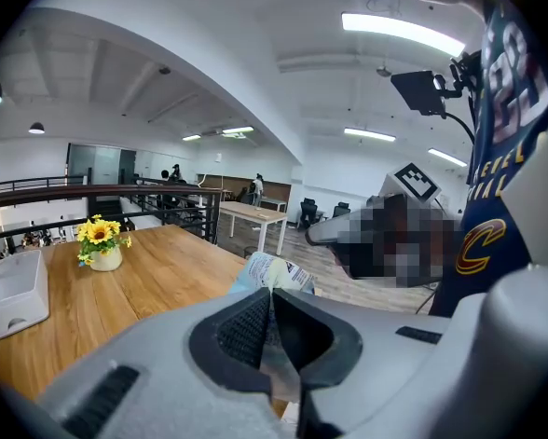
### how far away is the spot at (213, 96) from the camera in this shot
about 9.4 feet

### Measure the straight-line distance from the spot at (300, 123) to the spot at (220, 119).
about 9.1 feet

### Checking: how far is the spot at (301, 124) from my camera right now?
about 11.7 feet

